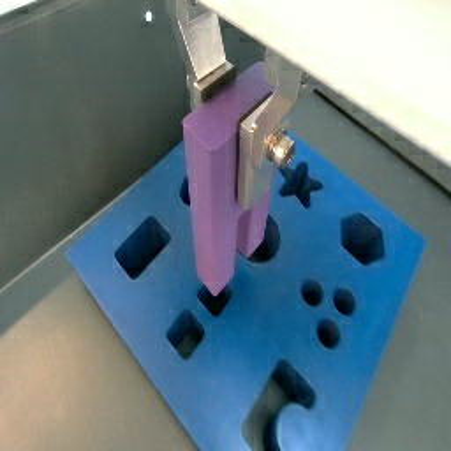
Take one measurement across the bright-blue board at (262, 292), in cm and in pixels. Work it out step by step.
True size: about 22.8 cm
Edge pixels: (163, 392), (363, 191)
Size in pixels = sqrt((363 - 163)^2 + (392 - 191)^2) = 284 px
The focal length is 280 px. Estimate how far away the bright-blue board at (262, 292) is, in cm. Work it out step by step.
Distance = focal length * true size / size in pixels = 280 * 22.8 / 284 = 22.5 cm
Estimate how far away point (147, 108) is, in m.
0.308
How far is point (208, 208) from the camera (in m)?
0.141
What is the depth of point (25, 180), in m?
0.245
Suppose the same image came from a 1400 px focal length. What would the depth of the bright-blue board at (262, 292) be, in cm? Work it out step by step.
Distance = focal length * true size / size in pixels = 1400 * 22.8 / 284 = 112.4 cm
